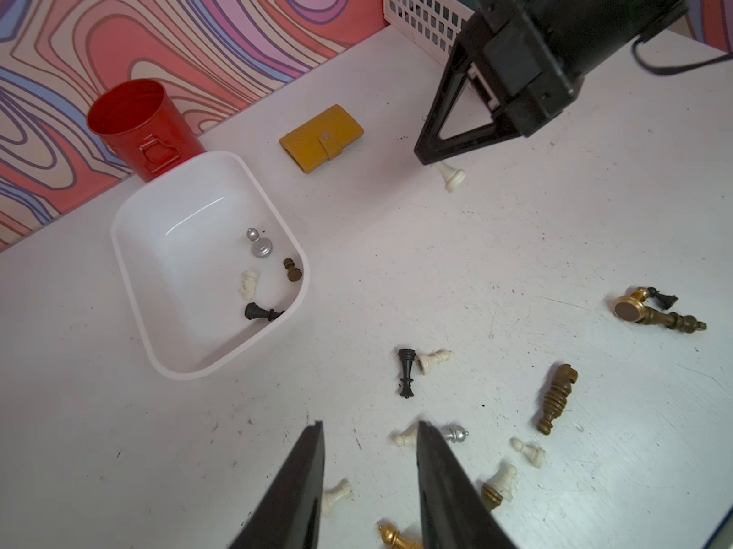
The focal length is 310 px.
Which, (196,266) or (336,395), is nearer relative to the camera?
(336,395)

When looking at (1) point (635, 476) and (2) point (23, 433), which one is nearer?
(1) point (635, 476)

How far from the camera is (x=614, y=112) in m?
0.423

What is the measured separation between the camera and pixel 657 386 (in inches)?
11.06

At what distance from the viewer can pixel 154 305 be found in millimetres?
326

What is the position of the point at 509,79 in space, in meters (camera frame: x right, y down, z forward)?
(0.071, -0.091, 0.151)

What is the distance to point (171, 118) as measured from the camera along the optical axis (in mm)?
362

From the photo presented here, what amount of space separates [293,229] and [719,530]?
465mm

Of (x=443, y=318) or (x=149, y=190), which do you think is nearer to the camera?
(x=443, y=318)

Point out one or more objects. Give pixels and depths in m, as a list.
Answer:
- silver pawn [259,245]: 0.375 m

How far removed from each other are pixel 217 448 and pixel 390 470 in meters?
0.166

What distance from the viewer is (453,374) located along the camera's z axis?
0.303 metres

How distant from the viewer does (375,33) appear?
60.0 centimetres

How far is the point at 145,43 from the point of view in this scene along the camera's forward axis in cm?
41.2

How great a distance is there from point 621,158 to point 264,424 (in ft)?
1.688

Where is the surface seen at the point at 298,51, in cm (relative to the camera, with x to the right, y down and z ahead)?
(-12.0, -36.9, 53.4)

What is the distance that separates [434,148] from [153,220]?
13.98 inches

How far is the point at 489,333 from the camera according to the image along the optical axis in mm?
316
